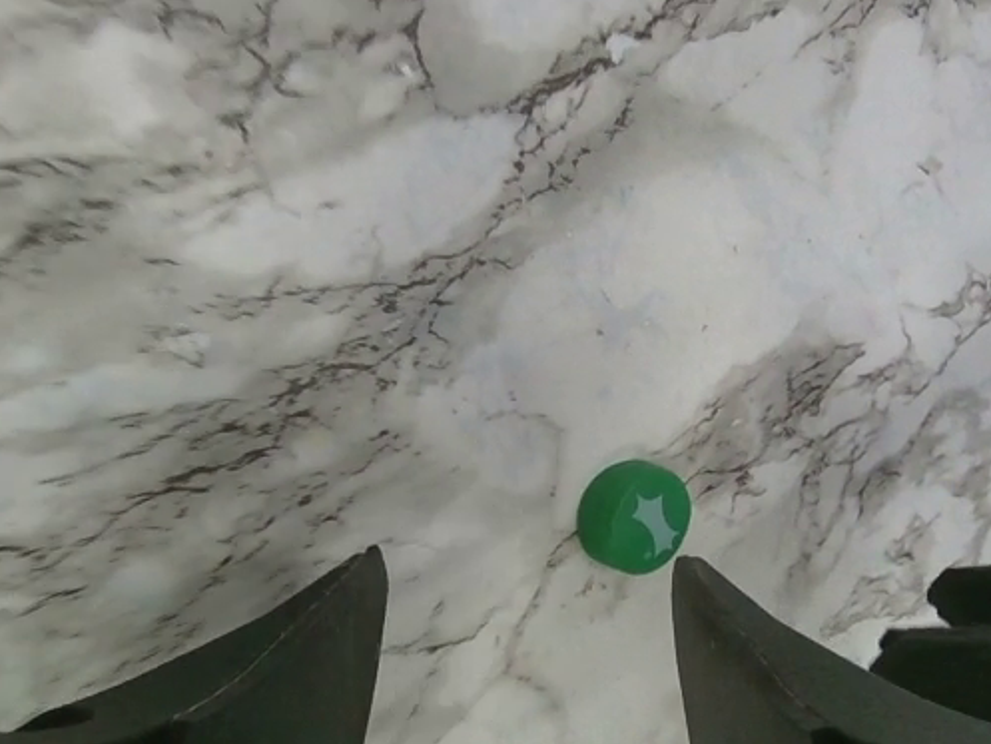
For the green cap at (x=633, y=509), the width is 3.0 centimetres.
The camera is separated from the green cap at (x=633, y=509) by 20.2 centimetres.
